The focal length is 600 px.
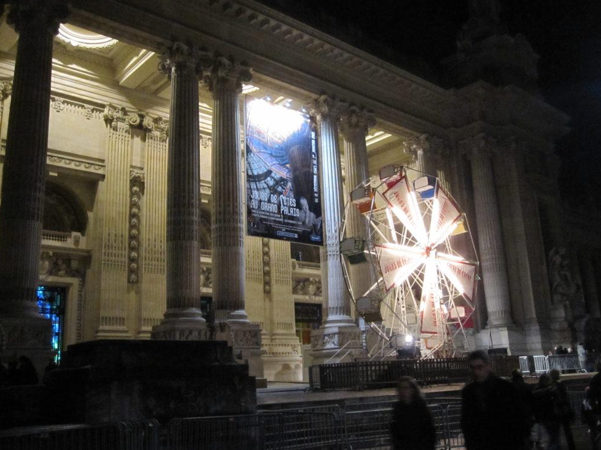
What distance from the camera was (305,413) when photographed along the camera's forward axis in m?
8.49

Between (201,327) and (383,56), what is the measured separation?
1455 centimetres

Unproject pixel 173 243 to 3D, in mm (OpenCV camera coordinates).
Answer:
(-3847, 564, 18306)

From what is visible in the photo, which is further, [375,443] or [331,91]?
[331,91]

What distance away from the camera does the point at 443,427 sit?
32.5ft

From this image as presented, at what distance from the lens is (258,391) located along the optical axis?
57.3 feet

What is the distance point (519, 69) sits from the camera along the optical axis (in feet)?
103

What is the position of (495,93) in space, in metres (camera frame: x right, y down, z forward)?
(9.58, -6.46, 29.48)

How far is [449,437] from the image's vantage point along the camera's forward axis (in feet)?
31.5

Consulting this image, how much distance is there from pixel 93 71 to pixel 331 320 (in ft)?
44.3

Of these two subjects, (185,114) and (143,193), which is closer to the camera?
(185,114)

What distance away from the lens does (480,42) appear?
30849mm

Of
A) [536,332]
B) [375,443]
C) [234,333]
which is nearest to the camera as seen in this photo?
[375,443]

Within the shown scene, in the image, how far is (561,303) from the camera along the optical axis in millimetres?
28438

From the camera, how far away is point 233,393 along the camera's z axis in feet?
29.0

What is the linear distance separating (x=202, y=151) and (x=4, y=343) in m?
14.2

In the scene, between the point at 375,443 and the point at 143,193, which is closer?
the point at 375,443

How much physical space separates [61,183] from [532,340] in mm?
20997

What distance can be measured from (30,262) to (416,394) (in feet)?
41.3

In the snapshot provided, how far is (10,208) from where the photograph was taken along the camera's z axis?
15412mm

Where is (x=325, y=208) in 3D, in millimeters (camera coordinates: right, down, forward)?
(950, -618, 23012)

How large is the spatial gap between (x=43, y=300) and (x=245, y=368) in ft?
50.0

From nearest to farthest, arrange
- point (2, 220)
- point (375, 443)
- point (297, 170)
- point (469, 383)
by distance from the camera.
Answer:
point (469, 383), point (375, 443), point (2, 220), point (297, 170)
